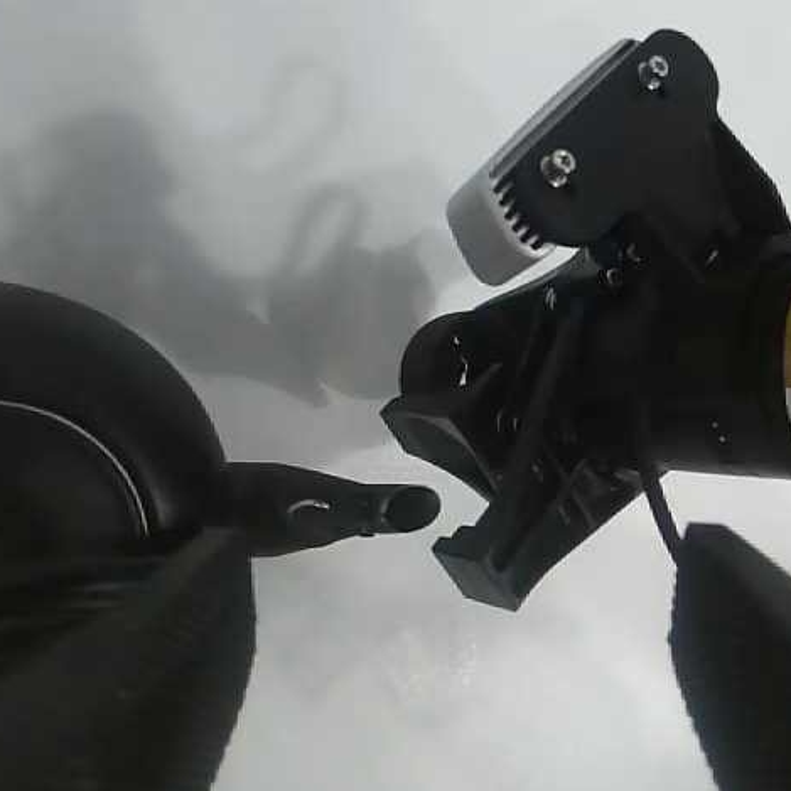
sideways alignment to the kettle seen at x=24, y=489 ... 10.0cm left.
